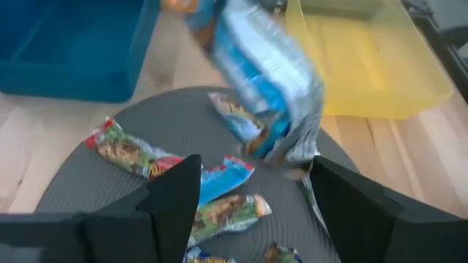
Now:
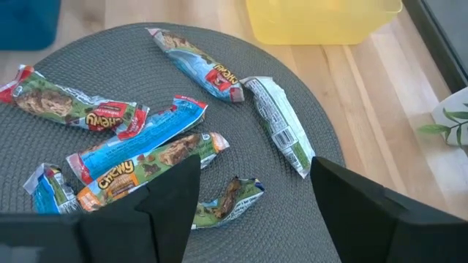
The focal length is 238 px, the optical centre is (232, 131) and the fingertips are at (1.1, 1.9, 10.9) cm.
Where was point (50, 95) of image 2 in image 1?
[123, 145]
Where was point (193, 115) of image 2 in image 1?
[240, 177]
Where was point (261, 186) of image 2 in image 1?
[300, 259]
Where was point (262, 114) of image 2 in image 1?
[304, 183]
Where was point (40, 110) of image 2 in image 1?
[114, 157]
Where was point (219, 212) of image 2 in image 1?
out of view
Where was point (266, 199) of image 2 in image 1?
out of view
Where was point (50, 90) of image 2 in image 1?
[125, 141]
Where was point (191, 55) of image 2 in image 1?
[243, 120]
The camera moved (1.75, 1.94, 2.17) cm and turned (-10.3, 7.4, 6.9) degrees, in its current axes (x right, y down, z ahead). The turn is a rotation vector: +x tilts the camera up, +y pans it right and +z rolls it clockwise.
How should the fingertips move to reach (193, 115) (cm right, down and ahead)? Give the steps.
In image 1: (240, 177)
Lens distortion: small
Corrected for the turn = (240, 177) rotated by (10.3, -7.4, -6.9) degrees = (212, 134)
Shift in x = 212 - 193 = 19 px
Pixels from centre = 212 - 232 = -20 px
Depth = (focal length * move right - pixels from centre * move ahead) / shift = (238 * 1.75 - (-20) * 2.17) / 19 = (416.5 - (-43.4)) / 19 = 459.9 / 19 = 24.2 cm
Right of the camera = (x - centre x) * depth / focal length = (193 - 232) * 24.2 / 238 = -4.0 cm
Down from the camera = (y - centre y) * depth / focal length = (115 - 131) * 24.2 / 238 = -1.6 cm
From the fingertips = (right, down, depth) - fingertips = (-4.0, -1.6, 24.2) - (1.1, 1.9, 10.9) = (-5.1, -3.5, 13.3) cm
If I closed now, would that point be between the fingertips? no
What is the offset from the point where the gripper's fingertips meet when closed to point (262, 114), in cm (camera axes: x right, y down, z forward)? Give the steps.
In image 1: (304, 183)
Lens distortion: small
Corrected for the turn = (304, 183) rotated by (10.3, -7.4, -6.9) degrees = (273, 132)
Shift in y = 132 - 114 = 18 px
Pixels from centre = 132 - 131 = 1 px
Depth = (focal length * move down - pixels from centre * move ahead) / shift = (238 * 1.94 - 1 * 2.17) / 18 = (461.72 - 2.17) / 18 = 459.55 / 18 = 25.5 cm
Right of the camera = (x - centre x) * depth / focal length = (262 - 232) * 25.5 / 238 = 3.2 cm
Down from the camera = (y - centre y) * depth / focal length = (114 - 131) * 25.5 / 238 = -1.8 cm
From the fingertips = (right, down, depth) - fingertips = (3.2, -1.8, 25.5) - (1.1, 1.9, 10.9) = (2.1, -3.7, 14.6) cm
If I closed now, would that point be between the fingertips? no
